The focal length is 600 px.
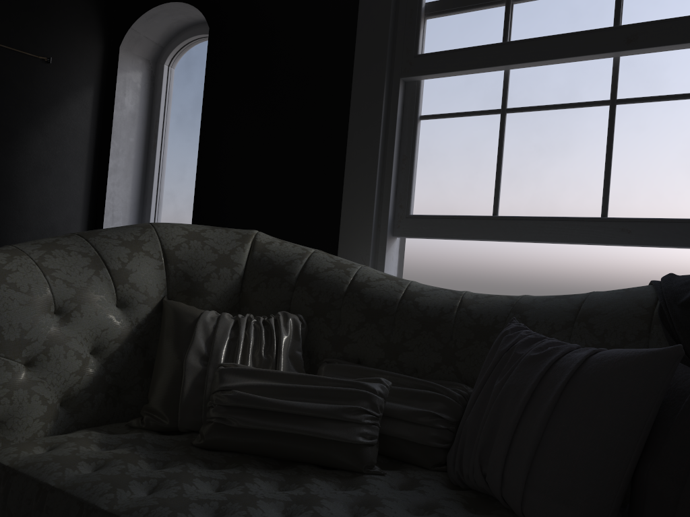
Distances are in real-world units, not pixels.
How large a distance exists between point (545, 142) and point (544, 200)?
24cm

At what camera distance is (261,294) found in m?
2.23

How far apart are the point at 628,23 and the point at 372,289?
4.56ft

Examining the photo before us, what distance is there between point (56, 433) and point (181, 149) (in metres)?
2.66

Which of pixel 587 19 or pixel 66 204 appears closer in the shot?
pixel 587 19

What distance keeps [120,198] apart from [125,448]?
2.80m

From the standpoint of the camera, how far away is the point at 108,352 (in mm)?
1966

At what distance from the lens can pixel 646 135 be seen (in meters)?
2.24

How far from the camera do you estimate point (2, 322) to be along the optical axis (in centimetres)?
170

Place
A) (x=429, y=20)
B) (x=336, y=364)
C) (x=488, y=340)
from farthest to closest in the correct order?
(x=429, y=20), (x=336, y=364), (x=488, y=340)

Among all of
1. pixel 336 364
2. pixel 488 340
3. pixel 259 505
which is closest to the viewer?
pixel 259 505

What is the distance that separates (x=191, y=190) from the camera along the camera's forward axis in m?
4.03

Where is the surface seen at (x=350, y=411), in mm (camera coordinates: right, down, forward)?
(15, 382, 1615)

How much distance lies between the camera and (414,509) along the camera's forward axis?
1.41 meters

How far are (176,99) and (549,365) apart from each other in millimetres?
3498

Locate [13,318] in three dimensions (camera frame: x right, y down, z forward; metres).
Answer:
(-0.96, 0.14, 1.72)

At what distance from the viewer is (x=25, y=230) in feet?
11.9

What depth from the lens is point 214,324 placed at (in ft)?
6.58

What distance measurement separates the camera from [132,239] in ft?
7.04

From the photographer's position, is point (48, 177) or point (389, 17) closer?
point (389, 17)

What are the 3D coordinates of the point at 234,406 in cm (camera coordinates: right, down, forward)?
(-31, 38, 168)

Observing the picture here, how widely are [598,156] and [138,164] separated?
307cm

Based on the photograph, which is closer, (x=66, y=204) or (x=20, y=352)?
(x=20, y=352)
